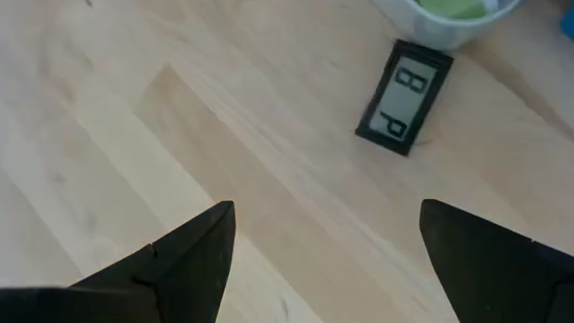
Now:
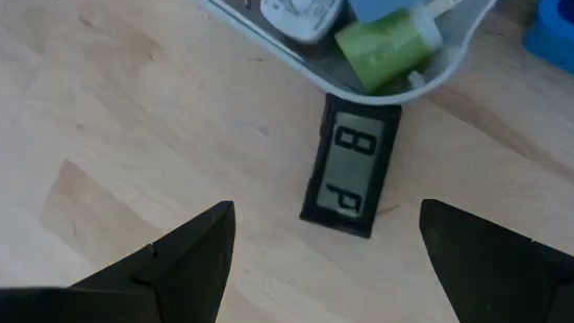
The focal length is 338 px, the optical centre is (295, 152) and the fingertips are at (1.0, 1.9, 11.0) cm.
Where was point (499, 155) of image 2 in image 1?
[521, 113]
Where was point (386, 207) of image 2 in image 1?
[422, 140]
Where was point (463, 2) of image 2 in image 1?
out of view
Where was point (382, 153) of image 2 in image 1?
[430, 93]
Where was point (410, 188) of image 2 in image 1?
[445, 127]
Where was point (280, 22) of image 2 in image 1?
out of view
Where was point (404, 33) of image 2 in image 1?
out of view
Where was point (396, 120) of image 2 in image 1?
[446, 69]
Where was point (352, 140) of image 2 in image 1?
[408, 79]
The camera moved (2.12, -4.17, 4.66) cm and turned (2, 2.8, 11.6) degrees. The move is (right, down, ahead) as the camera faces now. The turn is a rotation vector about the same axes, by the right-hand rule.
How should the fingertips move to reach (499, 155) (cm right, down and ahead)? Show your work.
Same point in image 1: (521, 113)
Lens distortion: small
Without the rotation = (521, 113) rotated by (-2, -2.8, -11.6) degrees = (486, 84)
Shift in y = 84 - 155 = -71 px
Pixels from centre = 84 - 152 = -68 px
Depth = (focal length · move down - pixels from centre · move ahead) / shift = (338 · (-4.17) - (-68) · 4.66) / (-71) = (-1409.46 - (-316.88)) / (-71) = -1092.58 / (-71) = 15.4 cm
Right of the camera = (x - centre x) · depth / focal length = (499 - 295) · 15.4 / 338 = 9.3 cm
Down from the camera = (y - centre y) · depth / focal length = (155 - 152) · 15.4 / 338 = 0.1 cm
Offset = (right, down, depth) - fingertips = (9.3, 0.1, 15.4) - (1.0, 1.9, 11.0) = (8.3, -1.8, 4.4) cm
Is that point where the fingertips would close? no
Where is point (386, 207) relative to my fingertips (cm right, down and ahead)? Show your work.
Same point in image 1: (422, 140)
Lens distortion: small
Without the rotation = (422, 140) rotated by (-2, -2.8, -11.6) degrees = (400, 129)
Shift in y = 129 - 207 = -78 px
Pixels from centre = 129 - 152 = -23 px
Depth = (focal length · move down - pixels from centre · move ahead) / shift = (338 · (-4.17) - (-23) · 4.66) / (-78) = (-1409.46 - (-107.18)) / (-78) = -1302.28 / (-78) = 16.7 cm
Right of the camera = (x - centre x) · depth / focal length = (386 - 295) · 16.7 / 338 = 4.5 cm
Down from the camera = (y - centre y) · depth / focal length = (207 - 152) · 16.7 / 338 = 2.7 cm
Offset = (right, down, depth) - fingertips = (4.5, 2.7, 16.7) - (1.0, 1.9, 11.0) = (3.5, 0.8, 5.7) cm
Is that point where the fingertips would close? no
